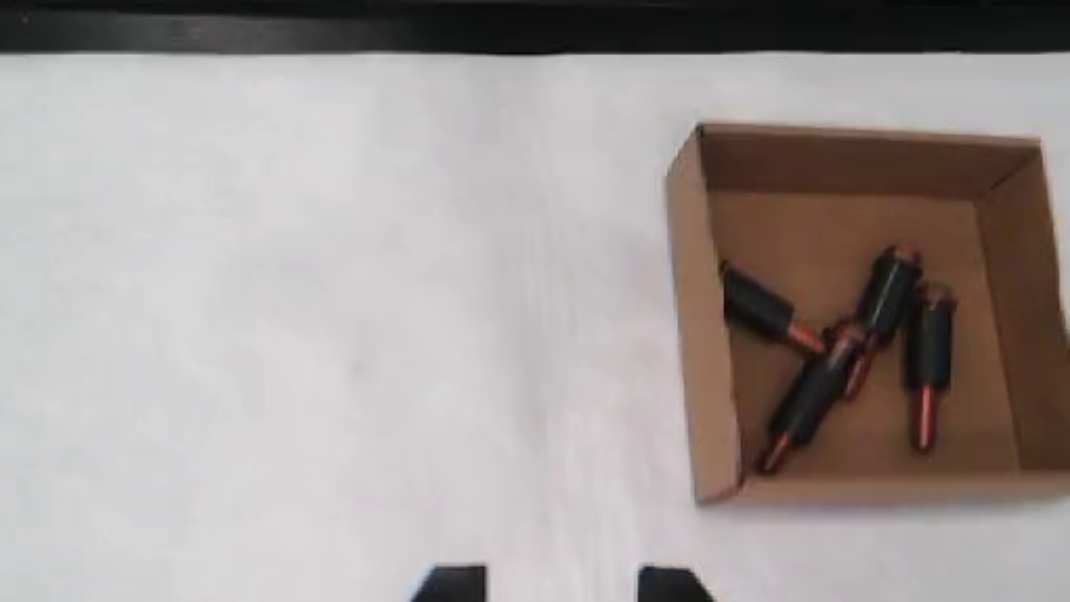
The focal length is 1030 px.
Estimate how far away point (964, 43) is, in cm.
50.5
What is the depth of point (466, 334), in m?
0.418
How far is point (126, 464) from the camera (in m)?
0.379
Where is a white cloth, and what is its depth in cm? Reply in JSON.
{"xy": [257, 338], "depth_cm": 40.2}
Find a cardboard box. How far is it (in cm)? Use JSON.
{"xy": [798, 206], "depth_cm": 46.7}
